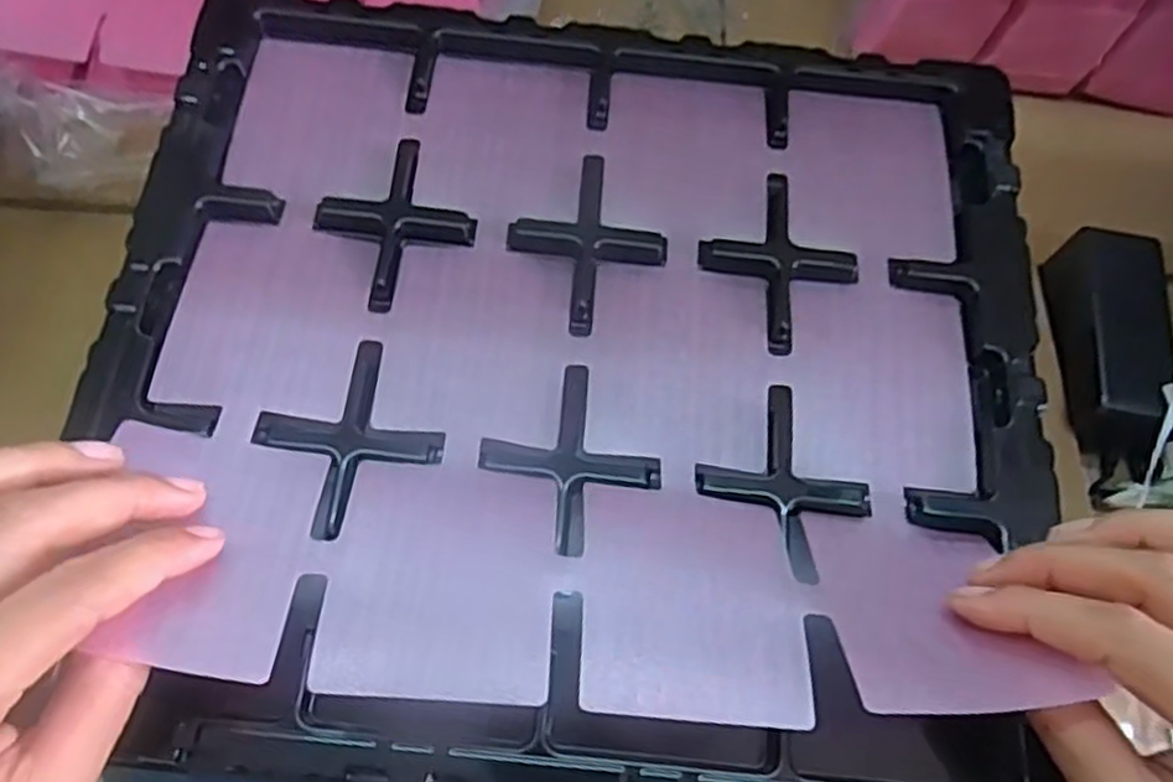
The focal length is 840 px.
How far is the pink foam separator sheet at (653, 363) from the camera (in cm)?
31.7
